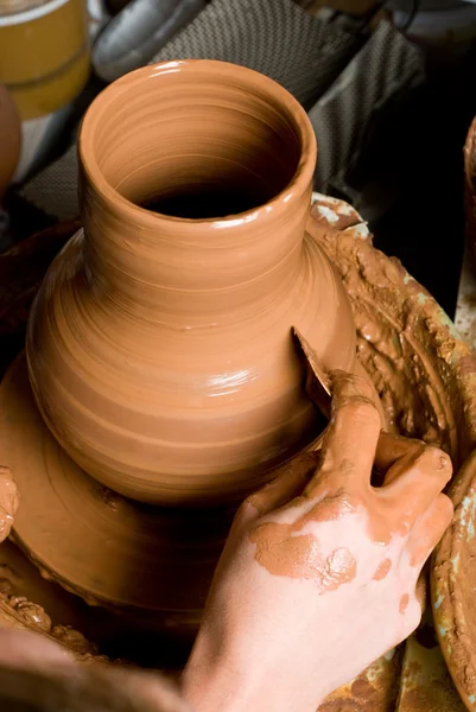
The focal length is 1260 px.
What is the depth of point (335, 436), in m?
0.544
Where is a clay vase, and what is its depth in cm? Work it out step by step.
Pixel: (188, 288)
Edges: (166, 502), (209, 64)
Apparent size = √((209 - 166)² + (502 - 64)²) = 440 px
True size ≈ 20.2 cm
Depth = focal length · true size / apparent size = 1260 · 20.2 / 440 = 57.8 cm
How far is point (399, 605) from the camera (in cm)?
55.7
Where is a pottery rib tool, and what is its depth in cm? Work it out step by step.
Pixel: (325, 400)
Edges: (292, 326), (391, 461)
Apparent size = √((391 - 292)² + (461 - 326)²) = 167 px
True size ≈ 7.7 cm
Depth = focal length · true size / apparent size = 1260 · 7.7 / 167 = 58.1 cm
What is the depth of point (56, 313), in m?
0.601
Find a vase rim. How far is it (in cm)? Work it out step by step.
Pixel: (200, 67)
Edges: (78, 138), (316, 145)
Apparent size = √((316 - 78)² + (145 - 138)²) = 238 px
True size ≈ 10.4 cm
Depth = focal length · true size / apparent size = 1260 · 10.4 / 238 = 55.1 cm
